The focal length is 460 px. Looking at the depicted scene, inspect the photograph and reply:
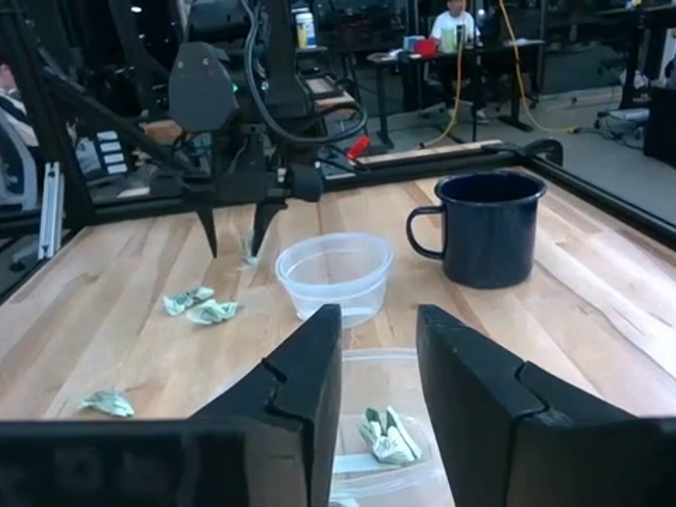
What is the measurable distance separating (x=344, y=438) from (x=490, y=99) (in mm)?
4184

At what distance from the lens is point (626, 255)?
46.0cm

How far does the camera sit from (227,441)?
1.36 inches

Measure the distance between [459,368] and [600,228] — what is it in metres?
0.529

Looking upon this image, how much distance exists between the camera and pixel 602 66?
4223mm

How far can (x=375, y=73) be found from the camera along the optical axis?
12.295 ft

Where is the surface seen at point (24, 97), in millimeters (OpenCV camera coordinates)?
(-445, -221, 652)

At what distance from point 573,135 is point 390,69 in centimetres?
161.0

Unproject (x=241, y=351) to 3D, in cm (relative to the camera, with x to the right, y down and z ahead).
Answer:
(-8.3, 8.4, 39.6)

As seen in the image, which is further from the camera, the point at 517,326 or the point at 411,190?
the point at 411,190

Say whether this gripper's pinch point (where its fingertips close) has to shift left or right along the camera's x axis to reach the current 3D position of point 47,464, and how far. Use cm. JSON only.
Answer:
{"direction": "left", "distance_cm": 3.4}

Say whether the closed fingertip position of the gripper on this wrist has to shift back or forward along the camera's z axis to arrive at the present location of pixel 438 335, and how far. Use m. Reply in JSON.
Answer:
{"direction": "back", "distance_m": 0.020}

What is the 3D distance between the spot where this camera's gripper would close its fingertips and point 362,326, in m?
0.301

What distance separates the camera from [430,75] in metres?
3.757

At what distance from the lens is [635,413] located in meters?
0.285

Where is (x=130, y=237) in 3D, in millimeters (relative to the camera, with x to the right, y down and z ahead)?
(-308, -24, 682)

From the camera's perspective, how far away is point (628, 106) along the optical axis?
3679 mm

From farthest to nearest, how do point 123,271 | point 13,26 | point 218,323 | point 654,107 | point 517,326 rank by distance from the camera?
1. point 654,107
2. point 13,26
3. point 123,271
4. point 218,323
5. point 517,326

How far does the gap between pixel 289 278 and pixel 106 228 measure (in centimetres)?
45.0

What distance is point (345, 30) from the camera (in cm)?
374.0

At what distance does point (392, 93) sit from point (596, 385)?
396.5 cm

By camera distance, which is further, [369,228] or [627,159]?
[627,159]

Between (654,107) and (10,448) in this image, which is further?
(654,107)

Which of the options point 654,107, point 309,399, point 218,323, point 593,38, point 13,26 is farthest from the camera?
point 593,38

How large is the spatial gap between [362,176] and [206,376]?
48.1 centimetres

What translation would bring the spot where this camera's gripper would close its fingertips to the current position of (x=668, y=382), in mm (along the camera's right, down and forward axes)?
(212, 69, 195)

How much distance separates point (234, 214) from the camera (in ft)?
2.333
